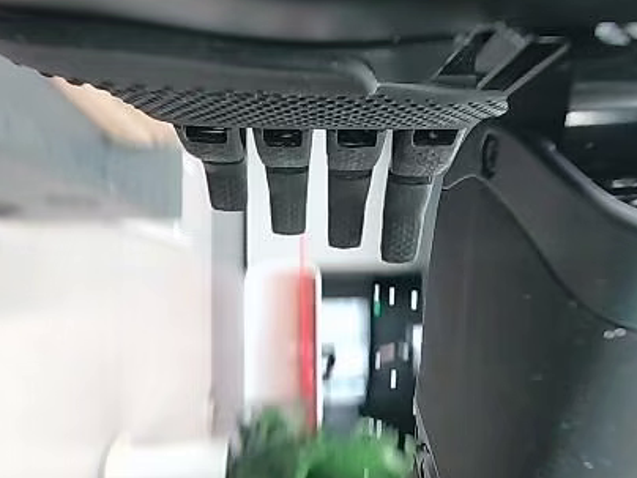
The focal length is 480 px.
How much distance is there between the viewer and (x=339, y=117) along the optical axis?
0.082 metres

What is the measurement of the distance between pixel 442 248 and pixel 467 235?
0.013 meters

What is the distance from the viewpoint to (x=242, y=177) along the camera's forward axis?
0.141m

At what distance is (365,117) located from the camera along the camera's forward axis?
0.082 metres

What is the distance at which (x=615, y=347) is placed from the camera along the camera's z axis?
6.0 cm

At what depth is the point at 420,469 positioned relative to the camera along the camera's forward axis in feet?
0.411

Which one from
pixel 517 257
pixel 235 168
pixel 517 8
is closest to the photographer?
pixel 517 8

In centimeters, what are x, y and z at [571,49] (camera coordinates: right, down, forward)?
(3.0, -2.2, 6.0)

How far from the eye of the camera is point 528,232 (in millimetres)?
69

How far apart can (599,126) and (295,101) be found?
42mm

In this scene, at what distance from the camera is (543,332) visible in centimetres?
6.8

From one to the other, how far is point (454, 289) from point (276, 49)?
0.057 m

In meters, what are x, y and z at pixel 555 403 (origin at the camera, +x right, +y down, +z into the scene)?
(0.034, 0.023, 0.068)

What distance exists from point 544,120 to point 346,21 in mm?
30

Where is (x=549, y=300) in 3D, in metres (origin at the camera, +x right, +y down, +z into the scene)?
(0.032, 0.008, 0.066)

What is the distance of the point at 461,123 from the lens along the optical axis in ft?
0.273

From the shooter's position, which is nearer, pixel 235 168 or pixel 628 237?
pixel 628 237

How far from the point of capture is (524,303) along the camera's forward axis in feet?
0.234

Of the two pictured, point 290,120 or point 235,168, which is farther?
point 235,168

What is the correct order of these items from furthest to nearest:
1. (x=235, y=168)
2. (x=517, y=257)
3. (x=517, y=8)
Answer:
(x=235, y=168)
(x=517, y=257)
(x=517, y=8)
